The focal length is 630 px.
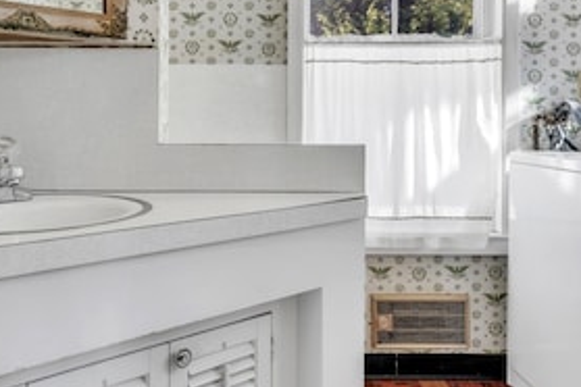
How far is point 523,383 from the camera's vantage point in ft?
8.71

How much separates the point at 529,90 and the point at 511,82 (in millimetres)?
98

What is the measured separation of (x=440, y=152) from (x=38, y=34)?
1.80 meters

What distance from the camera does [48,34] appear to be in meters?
1.45

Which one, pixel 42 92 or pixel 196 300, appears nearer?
pixel 196 300

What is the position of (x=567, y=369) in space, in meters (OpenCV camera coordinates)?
(0.94, 0.59, 2.27)

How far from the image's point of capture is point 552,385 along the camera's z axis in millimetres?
2394

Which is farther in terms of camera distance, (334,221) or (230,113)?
(230,113)

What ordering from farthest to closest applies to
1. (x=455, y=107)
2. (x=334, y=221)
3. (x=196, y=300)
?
(x=455, y=107) > (x=334, y=221) > (x=196, y=300)

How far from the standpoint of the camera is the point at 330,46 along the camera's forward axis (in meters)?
2.68

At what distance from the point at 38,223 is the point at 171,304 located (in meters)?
0.49

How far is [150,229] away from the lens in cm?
111

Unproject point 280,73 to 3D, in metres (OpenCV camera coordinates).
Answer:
(-0.05, -0.52, 2.70)

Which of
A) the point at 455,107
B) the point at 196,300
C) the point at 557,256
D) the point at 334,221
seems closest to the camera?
the point at 196,300

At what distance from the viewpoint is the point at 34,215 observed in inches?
57.3

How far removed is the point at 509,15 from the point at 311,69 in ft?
2.89

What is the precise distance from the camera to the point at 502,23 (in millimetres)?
2727

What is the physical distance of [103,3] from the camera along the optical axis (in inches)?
60.5

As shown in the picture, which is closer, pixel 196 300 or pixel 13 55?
pixel 196 300

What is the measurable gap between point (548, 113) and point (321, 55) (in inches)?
39.4

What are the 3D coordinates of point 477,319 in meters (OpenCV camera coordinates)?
(0.81, 0.54, 2.87)

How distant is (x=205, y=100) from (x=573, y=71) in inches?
63.1

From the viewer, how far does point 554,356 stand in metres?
2.37
